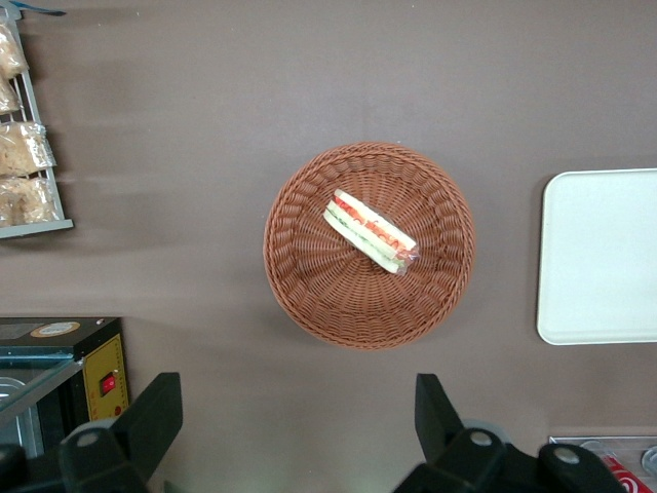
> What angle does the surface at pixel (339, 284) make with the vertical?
87 deg
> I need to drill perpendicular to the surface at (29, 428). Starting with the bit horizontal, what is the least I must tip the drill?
85 deg
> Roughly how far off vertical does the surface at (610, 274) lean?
90 deg
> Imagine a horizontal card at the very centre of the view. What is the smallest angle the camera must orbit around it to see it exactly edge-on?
80 deg
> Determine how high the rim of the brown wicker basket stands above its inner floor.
5 cm
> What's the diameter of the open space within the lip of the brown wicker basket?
27 cm
